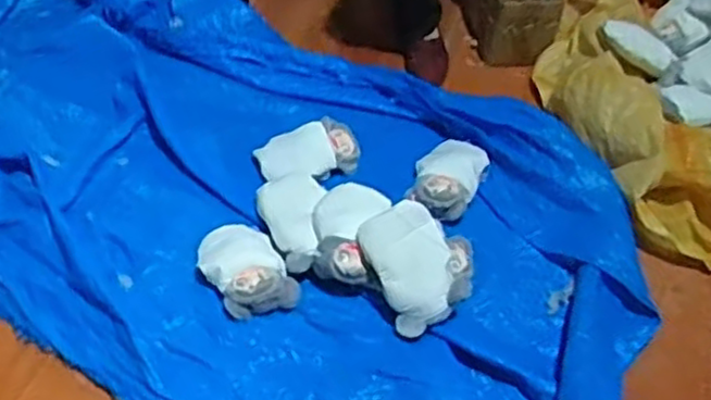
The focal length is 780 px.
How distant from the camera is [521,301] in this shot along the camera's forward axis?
4.122 ft

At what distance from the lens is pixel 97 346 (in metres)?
1.14

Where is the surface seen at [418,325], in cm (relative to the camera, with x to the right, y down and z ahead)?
(9.5, 19.1, 117.4)

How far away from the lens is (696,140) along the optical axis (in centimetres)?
133.5

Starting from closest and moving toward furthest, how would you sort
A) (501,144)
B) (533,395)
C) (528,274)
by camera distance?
1. (533,395)
2. (528,274)
3. (501,144)

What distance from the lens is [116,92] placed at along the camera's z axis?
1.49 m

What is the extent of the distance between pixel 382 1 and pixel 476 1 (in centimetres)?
20.7

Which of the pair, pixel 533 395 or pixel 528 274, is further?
pixel 528 274

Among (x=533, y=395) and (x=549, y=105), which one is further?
(x=549, y=105)

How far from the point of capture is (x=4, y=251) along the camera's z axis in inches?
49.13

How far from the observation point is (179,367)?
1128 mm

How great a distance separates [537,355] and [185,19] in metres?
0.95

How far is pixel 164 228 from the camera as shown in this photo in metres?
1.32

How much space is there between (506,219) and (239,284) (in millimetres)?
492

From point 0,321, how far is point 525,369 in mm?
792

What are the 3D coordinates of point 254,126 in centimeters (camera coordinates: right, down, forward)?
(-19.5, -14.2, 151.9)

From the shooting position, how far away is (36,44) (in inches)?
61.88

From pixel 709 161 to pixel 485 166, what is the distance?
0.38 meters

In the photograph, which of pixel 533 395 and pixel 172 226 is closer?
pixel 533 395

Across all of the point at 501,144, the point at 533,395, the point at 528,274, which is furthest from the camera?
the point at 501,144

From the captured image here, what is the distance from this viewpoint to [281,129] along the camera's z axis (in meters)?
1.50

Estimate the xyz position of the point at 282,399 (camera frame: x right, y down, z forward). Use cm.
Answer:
(-10.6, 28.8, 111.3)

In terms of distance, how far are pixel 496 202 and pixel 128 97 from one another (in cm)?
71.2
